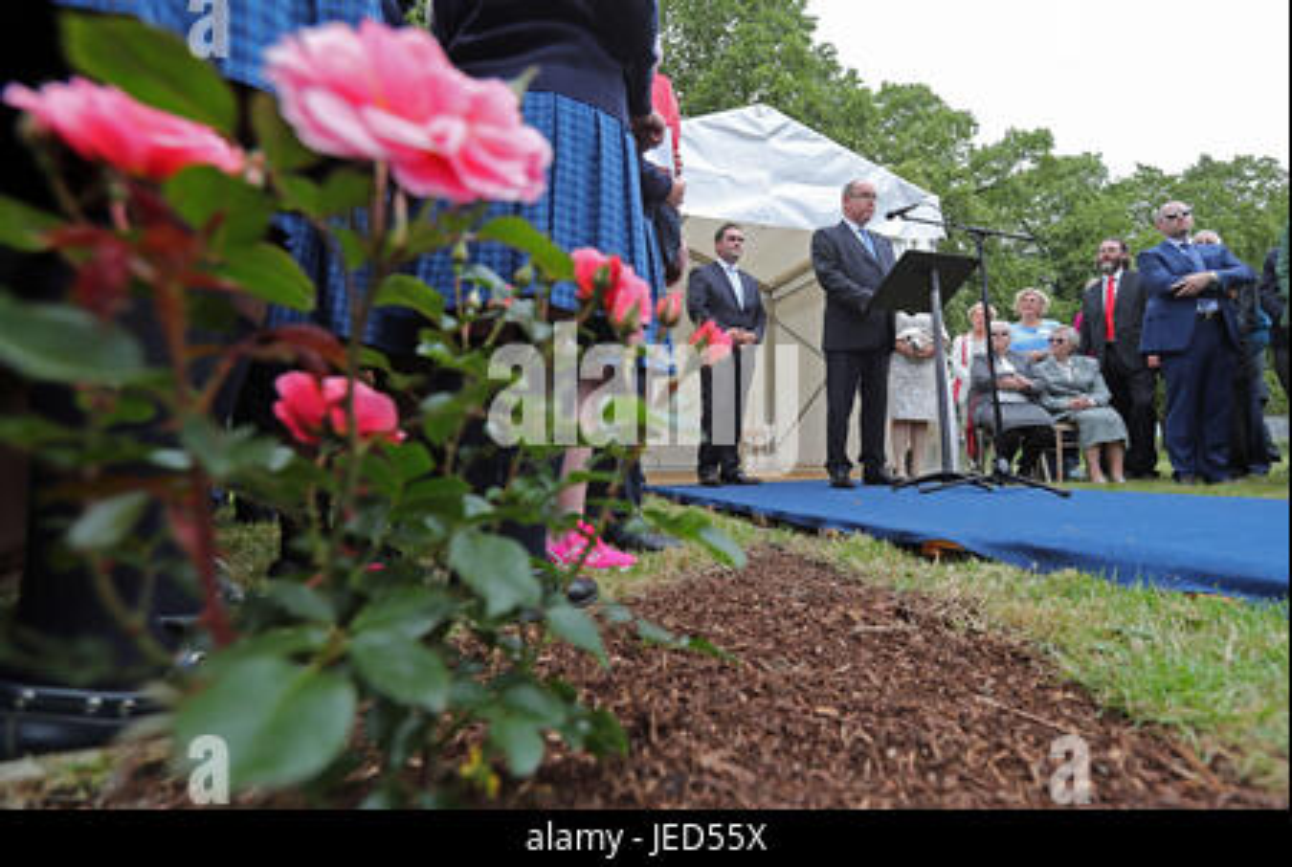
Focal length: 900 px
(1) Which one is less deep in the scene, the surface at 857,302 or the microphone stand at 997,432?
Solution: the microphone stand at 997,432
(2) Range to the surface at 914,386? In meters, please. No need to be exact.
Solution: It's roughly 6.27 meters from the lens.
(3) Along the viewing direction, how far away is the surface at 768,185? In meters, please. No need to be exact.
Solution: Estimated at 6.99 meters.
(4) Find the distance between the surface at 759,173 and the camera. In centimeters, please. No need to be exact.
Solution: Depth: 698 centimeters.
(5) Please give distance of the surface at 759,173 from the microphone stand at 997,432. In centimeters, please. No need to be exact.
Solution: Approximately 321 centimeters.
